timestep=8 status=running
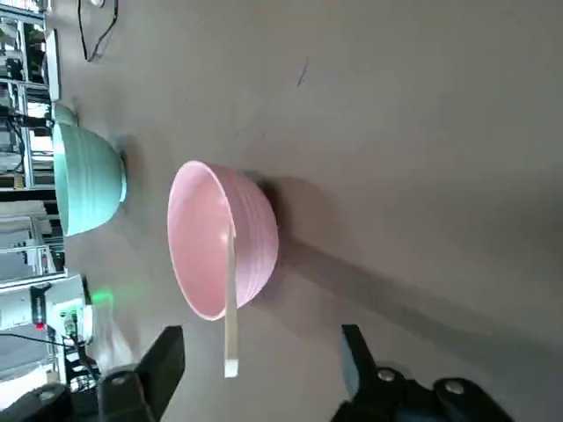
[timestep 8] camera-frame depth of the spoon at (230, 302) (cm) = 14
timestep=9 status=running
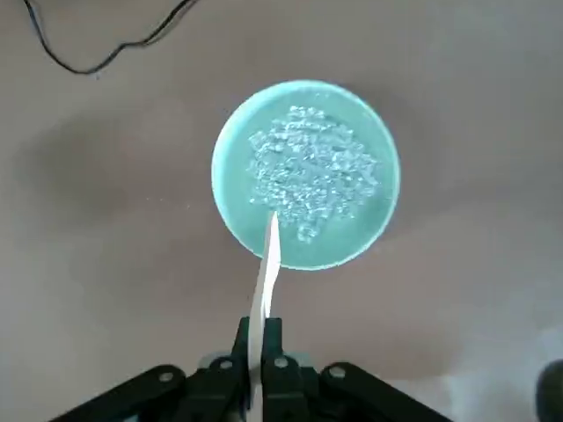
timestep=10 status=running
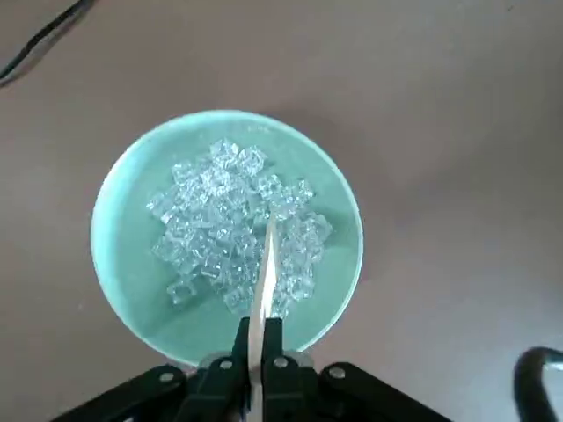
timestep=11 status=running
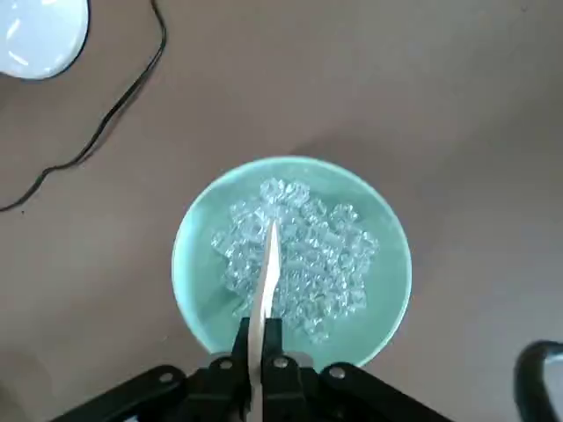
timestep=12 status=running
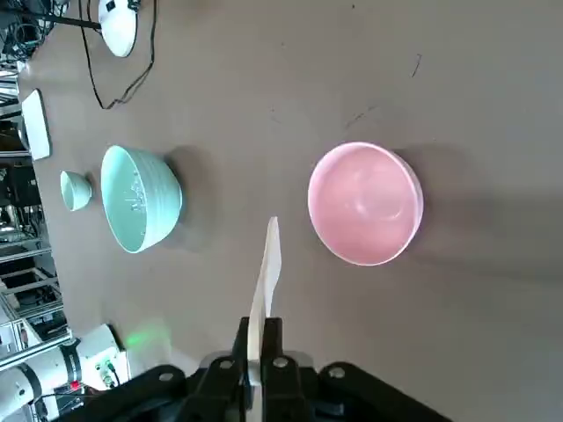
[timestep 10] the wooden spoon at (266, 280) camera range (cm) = 16
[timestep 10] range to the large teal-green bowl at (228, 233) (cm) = 30
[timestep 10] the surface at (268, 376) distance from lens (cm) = 10
